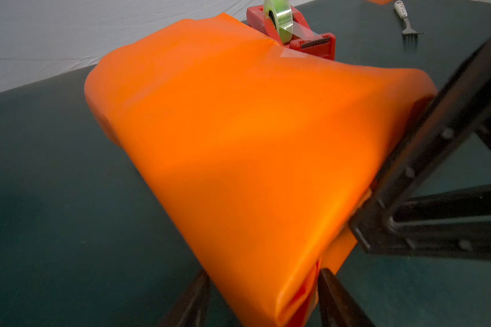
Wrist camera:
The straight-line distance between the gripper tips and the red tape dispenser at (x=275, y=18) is 10 inches.
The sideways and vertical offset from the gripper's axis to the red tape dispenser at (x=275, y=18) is 1 inch to the right and 5 inches up.
